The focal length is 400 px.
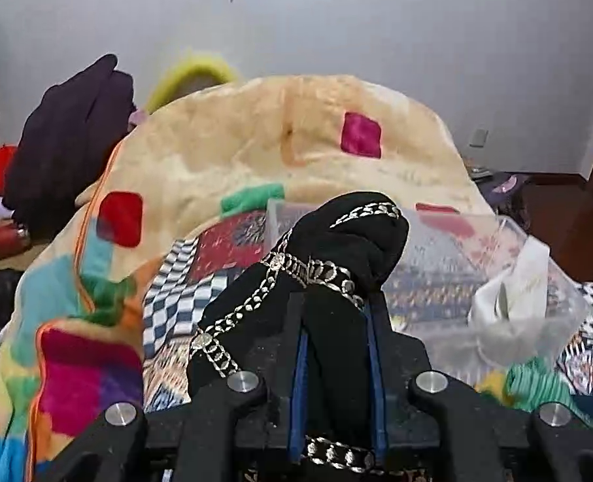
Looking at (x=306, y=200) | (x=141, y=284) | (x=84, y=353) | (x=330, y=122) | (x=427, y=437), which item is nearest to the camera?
(x=427, y=437)

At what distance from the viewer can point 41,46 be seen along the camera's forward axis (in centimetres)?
122.4

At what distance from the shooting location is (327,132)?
0.740 m

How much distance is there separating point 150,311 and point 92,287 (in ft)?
0.722

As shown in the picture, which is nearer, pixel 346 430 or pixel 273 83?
pixel 346 430

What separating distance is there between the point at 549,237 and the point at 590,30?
3.769ft

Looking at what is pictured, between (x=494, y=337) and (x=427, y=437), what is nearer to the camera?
(x=427, y=437)

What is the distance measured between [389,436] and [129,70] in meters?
1.621

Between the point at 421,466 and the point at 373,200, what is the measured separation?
0.305 feet

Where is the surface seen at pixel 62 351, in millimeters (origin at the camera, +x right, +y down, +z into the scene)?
(-287, 139, 418)

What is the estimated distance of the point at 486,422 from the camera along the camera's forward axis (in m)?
0.065

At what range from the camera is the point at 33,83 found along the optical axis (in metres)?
1.307

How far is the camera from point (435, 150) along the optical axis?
81.1 centimetres

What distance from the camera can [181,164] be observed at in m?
0.696

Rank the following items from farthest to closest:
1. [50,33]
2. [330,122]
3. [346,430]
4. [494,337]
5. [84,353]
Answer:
[50,33] → [330,122] → [84,353] → [494,337] → [346,430]

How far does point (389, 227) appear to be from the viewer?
0.435 ft

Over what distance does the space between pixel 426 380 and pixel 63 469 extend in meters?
0.076

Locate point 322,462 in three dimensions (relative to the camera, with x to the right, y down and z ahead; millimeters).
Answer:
(5, 57, 91)

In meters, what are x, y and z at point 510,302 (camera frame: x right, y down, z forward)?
(0.181, 0.056, 0.305)

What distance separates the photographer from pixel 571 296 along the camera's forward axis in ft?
0.949

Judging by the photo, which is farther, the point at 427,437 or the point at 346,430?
the point at 346,430

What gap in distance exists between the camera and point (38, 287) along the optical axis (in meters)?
0.515

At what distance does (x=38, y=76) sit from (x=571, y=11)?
2.467 metres
